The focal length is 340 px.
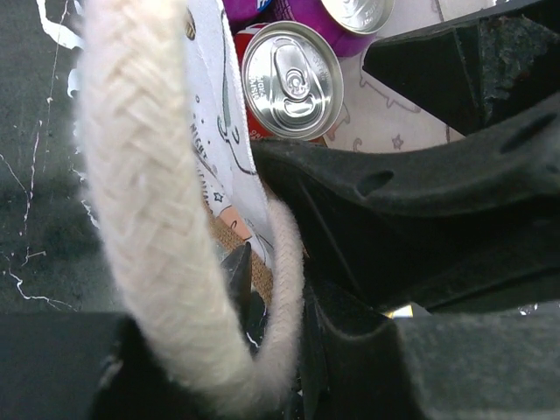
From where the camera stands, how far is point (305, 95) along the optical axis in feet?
0.518

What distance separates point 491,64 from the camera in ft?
0.435

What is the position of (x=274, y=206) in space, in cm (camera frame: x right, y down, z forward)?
(0.0, -0.2, 12.1)

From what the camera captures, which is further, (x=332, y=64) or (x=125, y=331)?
(x=332, y=64)

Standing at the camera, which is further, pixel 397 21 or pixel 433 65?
pixel 397 21

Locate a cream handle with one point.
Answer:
(141, 175)

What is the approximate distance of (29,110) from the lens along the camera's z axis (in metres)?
0.203

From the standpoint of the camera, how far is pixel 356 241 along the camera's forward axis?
9.6 cm

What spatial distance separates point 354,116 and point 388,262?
0.192 meters

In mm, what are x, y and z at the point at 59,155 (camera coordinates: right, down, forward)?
(-134, -35, 212)

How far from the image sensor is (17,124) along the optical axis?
20.1 cm

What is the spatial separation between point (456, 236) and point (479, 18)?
0.353 feet

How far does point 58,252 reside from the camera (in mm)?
214

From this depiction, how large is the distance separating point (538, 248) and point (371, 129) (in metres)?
0.213

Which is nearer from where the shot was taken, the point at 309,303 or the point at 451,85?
the point at 309,303

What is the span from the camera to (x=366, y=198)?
2.93 inches

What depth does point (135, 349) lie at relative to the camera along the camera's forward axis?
3.9 cm
